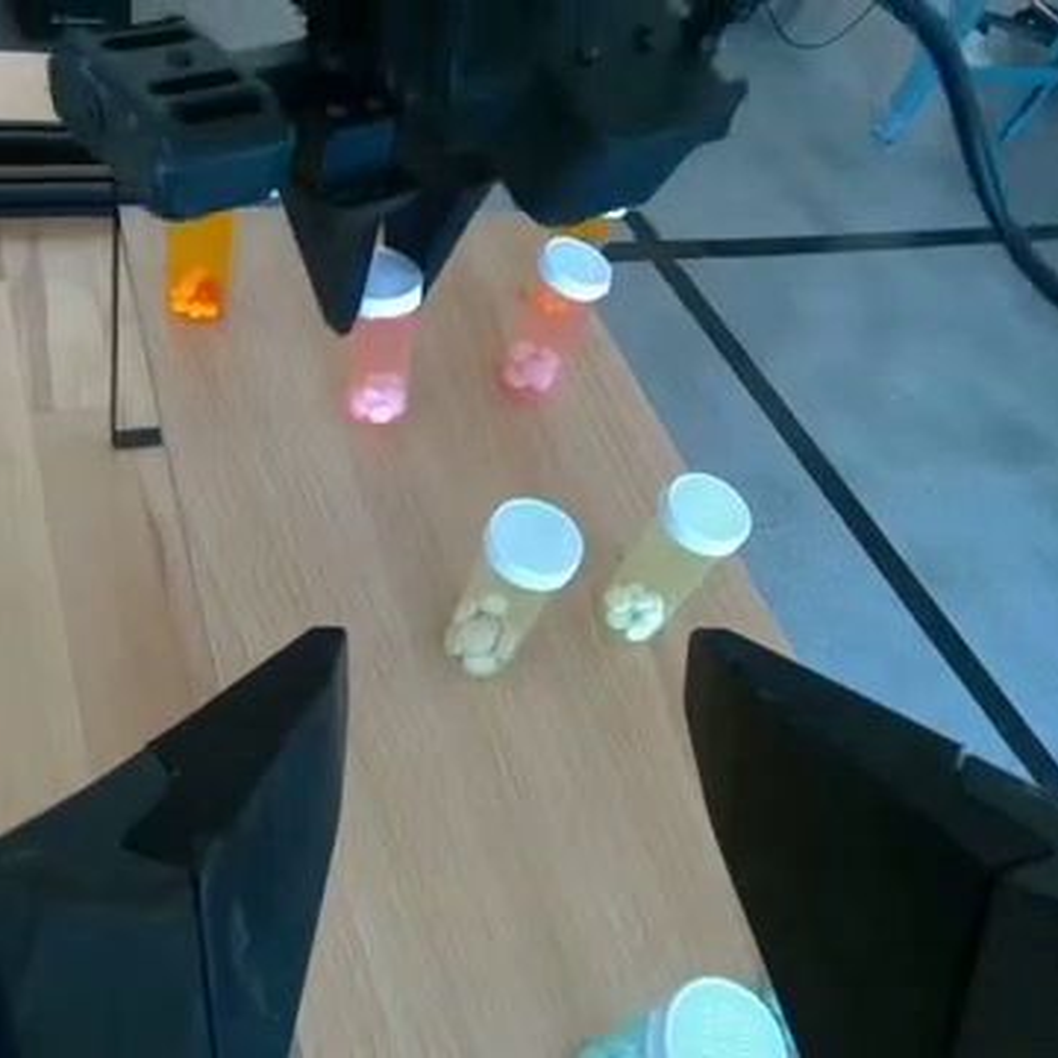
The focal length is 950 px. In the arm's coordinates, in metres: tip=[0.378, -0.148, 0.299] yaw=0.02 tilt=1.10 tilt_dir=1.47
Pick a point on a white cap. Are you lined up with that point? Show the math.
White cap: at (533, 542)
Spot straight below the gripper: (307, 1031)
Gap right in the image ≈ 0.044 m
Gap up in the image ≈ 0.107 m
Image right, in the arm's axes = (cos(yaw), sin(yaw)) = (cos(0.02), sin(0.02)) = (1.000, 0.020)
Image up, in the arm's axes = (-sin(yaw), cos(yaw)) = (-0.020, 1.000)
Move = gap right × image right + gap up × image up = 0.044 × (1.000, 0.020) + 0.107 × (-0.020, 1.000) = (0.042, 0.108) m
New position = tip + move = (0.378, -0.148) + (0.042, 0.108) = (0.420, -0.040) m
Length of the move = √(0.042² + 0.108²) = 0.116 m
Lined up (within 0.02 m)? 0.116 ≥ 0.02, so no
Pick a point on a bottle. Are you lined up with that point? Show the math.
Bottle: at (568, 283)
Spot straight below the gripper: (307, 1031)
Gap right in the image ≈ 0.067 m
Gap up in the image ≈ 0.231 m
Image right, in the arm's axes = (cos(yaw), sin(yaw)) = (cos(0.02), sin(0.02)) = (1.000, 0.020)
Image up, in the arm's axes = (-sin(yaw), cos(yaw)) = (-0.020, 1.000)
Move = gap right × image right + gap up × image up = 0.067 × (1.000, 0.020) + 0.231 × (-0.020, 1.000) = (0.062, 0.232) m
New position = tip + move = (0.378, -0.148) + (0.062, 0.232) = (0.440, 0.084) m
Length of the move = √(0.062² + 0.232²) = 0.240 m
Lined up (within 0.02 m)? 0.240 ≥ 0.02, so no
